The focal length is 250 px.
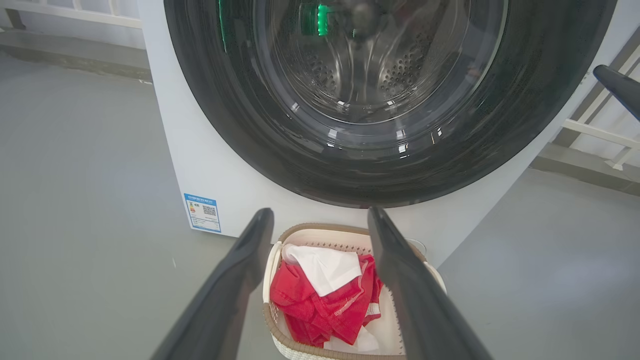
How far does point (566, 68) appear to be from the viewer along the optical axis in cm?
26.6

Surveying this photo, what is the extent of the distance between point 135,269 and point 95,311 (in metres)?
0.09

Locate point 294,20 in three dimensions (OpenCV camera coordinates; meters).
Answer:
(-0.036, -0.222, 0.308)

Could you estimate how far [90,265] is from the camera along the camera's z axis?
44.5 cm

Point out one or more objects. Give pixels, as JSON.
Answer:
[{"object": "perforated steel drum", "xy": [405, 74]}]

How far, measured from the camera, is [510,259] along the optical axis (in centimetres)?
76.7

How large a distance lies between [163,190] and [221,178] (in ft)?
0.86

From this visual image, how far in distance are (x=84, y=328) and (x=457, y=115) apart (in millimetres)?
694

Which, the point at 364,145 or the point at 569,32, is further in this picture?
the point at 364,145

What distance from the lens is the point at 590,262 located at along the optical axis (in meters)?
0.87

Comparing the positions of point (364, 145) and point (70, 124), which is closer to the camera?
point (364, 145)

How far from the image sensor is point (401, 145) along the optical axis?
15.73 inches

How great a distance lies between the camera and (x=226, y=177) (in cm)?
45.2

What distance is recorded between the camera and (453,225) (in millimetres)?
456

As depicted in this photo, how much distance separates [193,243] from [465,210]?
559 mm

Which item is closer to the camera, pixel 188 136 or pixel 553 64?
pixel 553 64

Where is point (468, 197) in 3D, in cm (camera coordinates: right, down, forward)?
(25.3, 1.2, 41.2)

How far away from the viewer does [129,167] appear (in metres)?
0.62
